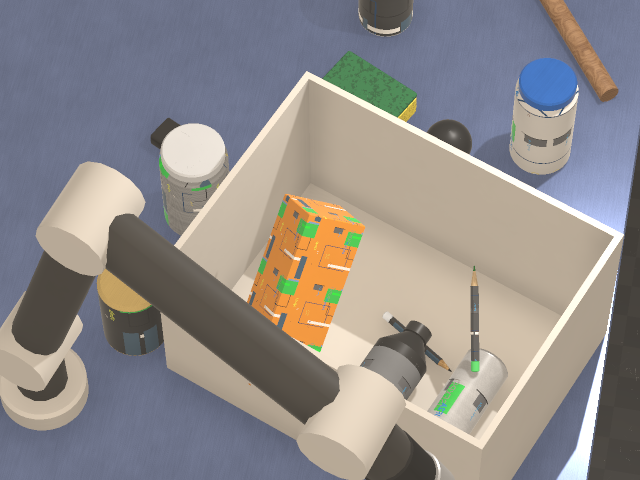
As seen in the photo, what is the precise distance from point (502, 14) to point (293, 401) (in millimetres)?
889

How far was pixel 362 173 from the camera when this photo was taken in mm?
3017

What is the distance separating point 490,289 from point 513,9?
39.9 centimetres

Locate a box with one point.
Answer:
[306, 267]

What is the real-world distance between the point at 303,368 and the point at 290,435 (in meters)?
0.453

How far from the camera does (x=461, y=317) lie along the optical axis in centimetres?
301.2

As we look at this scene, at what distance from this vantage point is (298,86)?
2.914m

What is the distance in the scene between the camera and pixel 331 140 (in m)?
2.998

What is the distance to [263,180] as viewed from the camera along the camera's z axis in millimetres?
2947

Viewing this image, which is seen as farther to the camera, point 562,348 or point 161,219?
point 161,219

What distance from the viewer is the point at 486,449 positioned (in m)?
2.705

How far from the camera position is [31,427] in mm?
2937

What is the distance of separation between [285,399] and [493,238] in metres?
0.540

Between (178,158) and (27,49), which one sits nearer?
(178,158)

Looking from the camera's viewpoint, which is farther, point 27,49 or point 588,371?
point 27,49

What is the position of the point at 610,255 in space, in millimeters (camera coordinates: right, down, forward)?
(308, 16, 2802)

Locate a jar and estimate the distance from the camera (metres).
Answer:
[543, 116], 3.000 metres

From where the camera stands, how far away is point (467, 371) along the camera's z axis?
9.572ft

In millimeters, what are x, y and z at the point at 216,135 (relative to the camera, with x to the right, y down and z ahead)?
(-117, -118, 2980)
